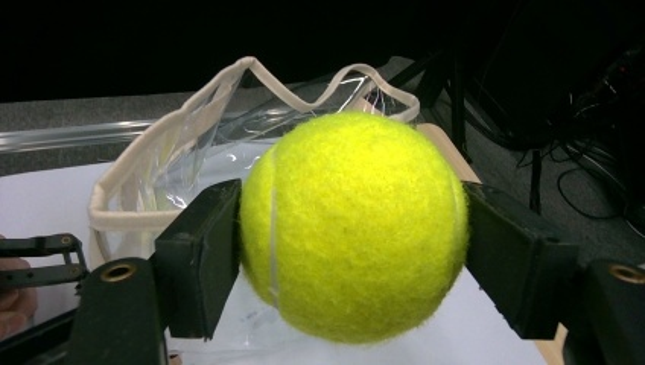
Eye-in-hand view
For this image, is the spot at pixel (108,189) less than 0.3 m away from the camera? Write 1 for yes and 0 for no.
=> 1
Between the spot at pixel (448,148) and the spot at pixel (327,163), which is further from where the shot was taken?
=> The spot at pixel (448,148)
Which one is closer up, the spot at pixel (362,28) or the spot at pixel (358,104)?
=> The spot at pixel (358,104)
